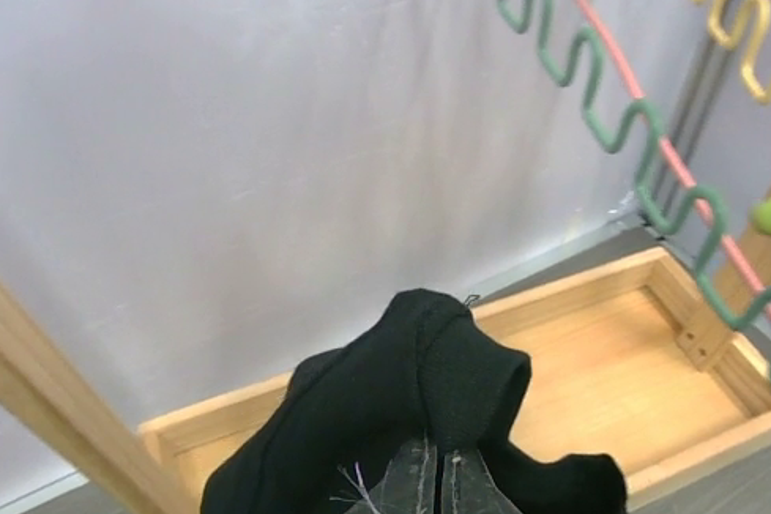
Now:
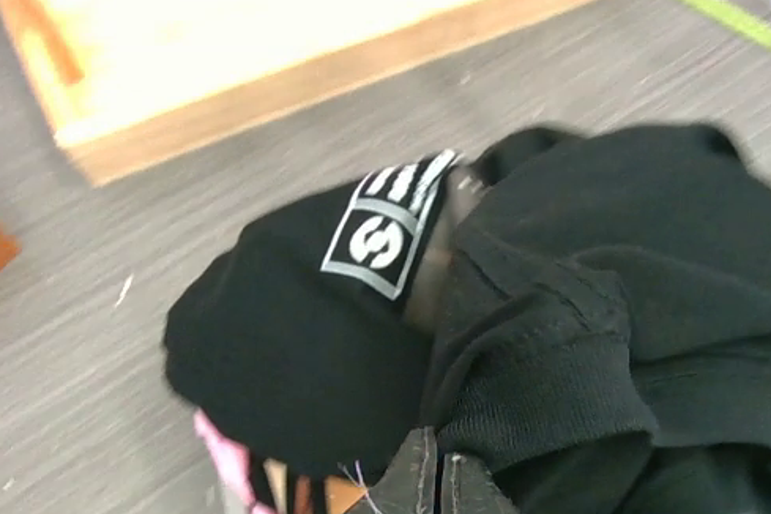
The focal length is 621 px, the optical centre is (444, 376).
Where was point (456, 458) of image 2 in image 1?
on the gripper
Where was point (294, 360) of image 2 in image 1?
out of view
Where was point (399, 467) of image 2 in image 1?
on the gripper
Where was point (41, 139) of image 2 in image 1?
out of view
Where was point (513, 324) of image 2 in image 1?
moved
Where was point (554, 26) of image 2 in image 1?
[684, 500]
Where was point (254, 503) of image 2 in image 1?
out of view
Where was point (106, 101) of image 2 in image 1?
out of view
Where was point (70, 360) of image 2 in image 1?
out of view
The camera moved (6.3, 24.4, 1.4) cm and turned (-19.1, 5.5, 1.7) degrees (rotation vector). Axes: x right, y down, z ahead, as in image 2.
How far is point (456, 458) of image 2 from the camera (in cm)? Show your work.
Same point in image 1: it moves with the camera, so can't triangulate
Depth ~ 12.4 cm
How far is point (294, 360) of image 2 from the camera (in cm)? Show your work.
Same point in image 1: out of view, so can't triangulate
Depth ~ 27.4 cm
